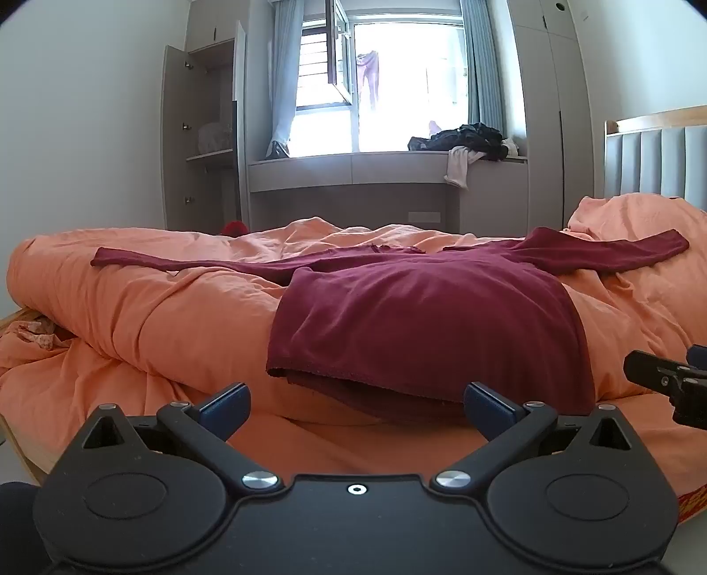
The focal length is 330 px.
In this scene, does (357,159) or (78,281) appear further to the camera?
(357,159)

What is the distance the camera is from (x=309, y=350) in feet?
0.959

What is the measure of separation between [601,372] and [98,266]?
77.1 cm

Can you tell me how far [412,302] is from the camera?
1.173ft

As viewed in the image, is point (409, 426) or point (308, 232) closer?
point (409, 426)

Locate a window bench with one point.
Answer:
[354, 166]

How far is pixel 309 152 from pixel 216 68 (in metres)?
1.153

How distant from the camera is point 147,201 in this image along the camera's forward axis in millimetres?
1710

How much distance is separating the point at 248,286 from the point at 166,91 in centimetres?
224.5

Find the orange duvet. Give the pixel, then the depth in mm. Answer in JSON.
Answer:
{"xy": [146, 309], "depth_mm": 379}

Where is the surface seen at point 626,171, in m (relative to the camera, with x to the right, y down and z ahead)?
(1.321, -0.657, 1.128)

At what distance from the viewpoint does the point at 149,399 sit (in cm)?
33.5

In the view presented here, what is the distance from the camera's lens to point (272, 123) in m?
2.249

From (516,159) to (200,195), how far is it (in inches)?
90.21

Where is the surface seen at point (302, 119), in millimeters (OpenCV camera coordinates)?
(-477, -1586, 2486)

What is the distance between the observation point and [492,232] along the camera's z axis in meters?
2.001

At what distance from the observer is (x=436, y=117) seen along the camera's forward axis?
253.4cm

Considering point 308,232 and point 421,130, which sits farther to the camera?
point 421,130

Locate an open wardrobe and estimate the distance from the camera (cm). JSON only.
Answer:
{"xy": [199, 132], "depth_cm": 204.9}

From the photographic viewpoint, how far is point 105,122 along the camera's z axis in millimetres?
1218
